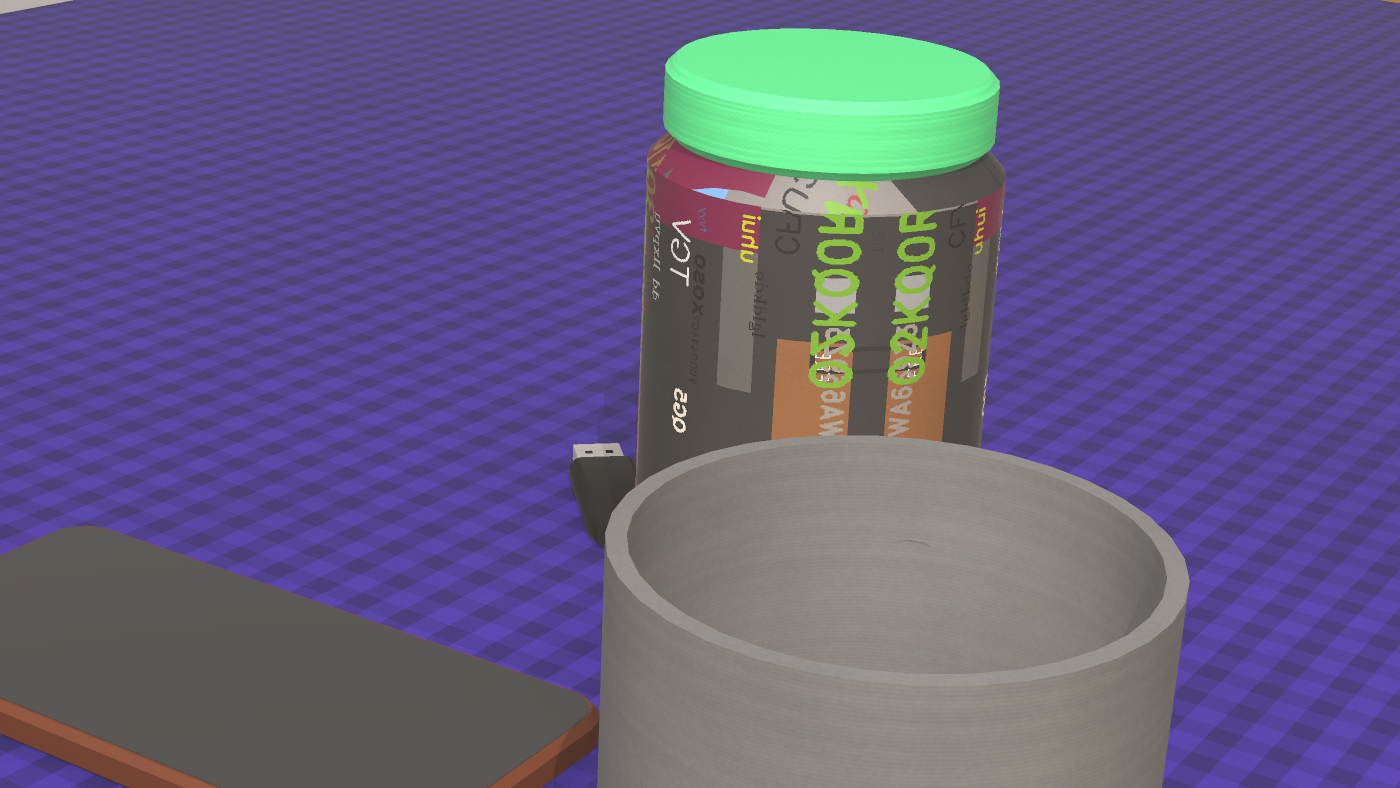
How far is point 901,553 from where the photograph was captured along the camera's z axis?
357 millimetres

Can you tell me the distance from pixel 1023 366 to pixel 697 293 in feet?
0.842

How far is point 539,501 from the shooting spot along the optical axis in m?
0.570

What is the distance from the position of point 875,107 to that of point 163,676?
0.600ft

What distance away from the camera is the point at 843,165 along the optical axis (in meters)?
0.421

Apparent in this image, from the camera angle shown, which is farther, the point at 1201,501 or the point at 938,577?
the point at 1201,501

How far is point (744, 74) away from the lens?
0.435 metres

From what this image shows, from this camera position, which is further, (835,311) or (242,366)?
(242,366)

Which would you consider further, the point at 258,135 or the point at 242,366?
the point at 258,135

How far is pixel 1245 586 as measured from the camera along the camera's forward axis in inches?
21.34

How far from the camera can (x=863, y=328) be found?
430 millimetres

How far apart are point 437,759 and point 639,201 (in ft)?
1.329

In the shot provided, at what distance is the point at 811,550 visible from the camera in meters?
0.356

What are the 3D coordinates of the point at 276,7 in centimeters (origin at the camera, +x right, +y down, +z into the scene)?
(-20.1, -18.4, 109.0)

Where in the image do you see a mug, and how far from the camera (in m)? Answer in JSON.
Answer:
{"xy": [887, 600], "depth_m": 0.360}

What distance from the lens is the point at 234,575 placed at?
0.506 meters

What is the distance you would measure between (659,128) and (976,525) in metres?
0.577

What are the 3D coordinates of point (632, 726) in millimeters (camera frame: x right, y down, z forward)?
(-9, 44, 305)
